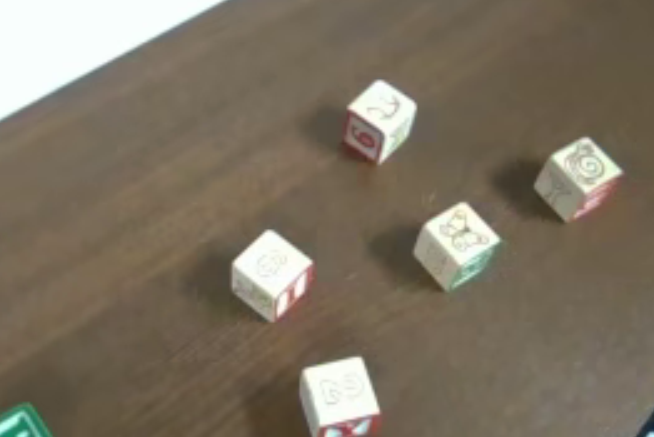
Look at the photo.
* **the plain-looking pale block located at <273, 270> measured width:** 4 centimetres.
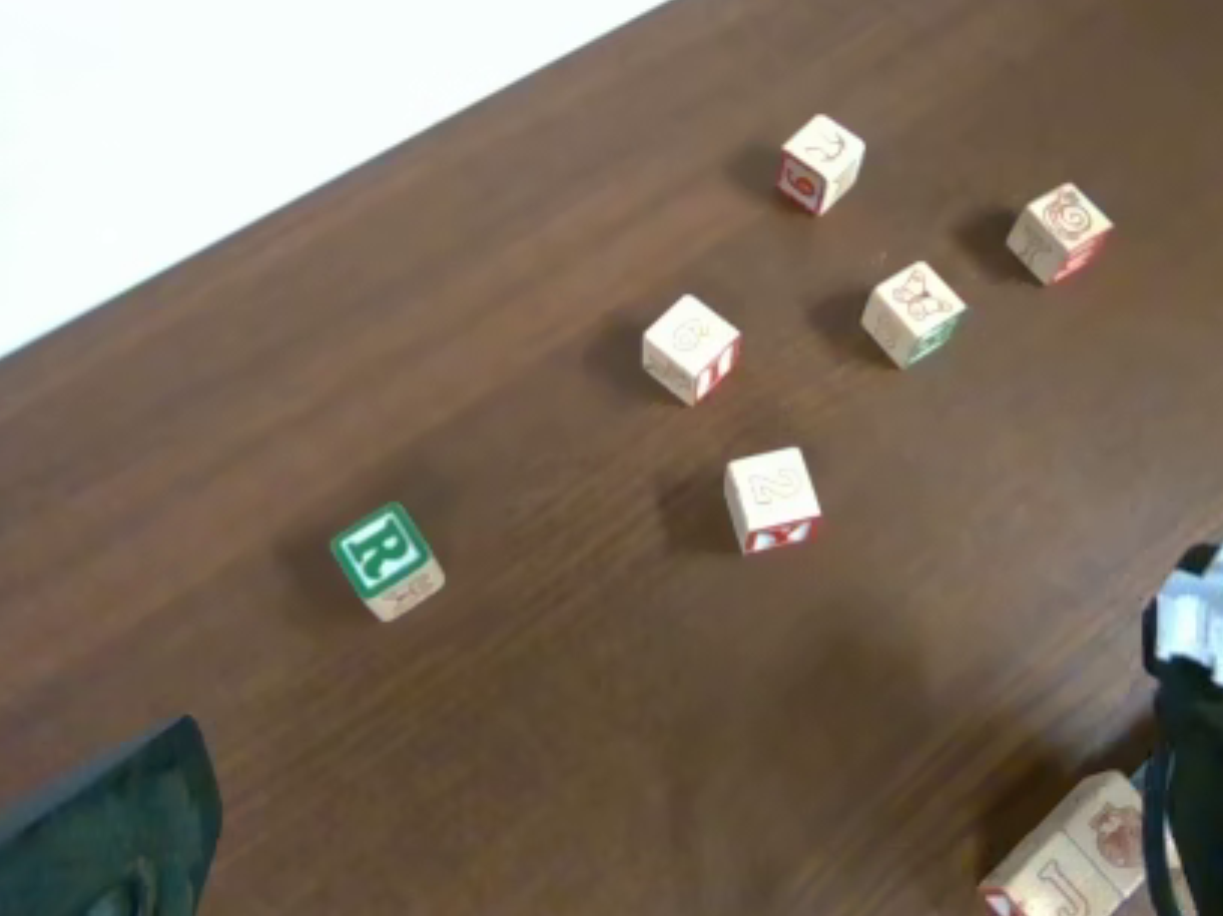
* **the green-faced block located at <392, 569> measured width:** 3 centimetres.
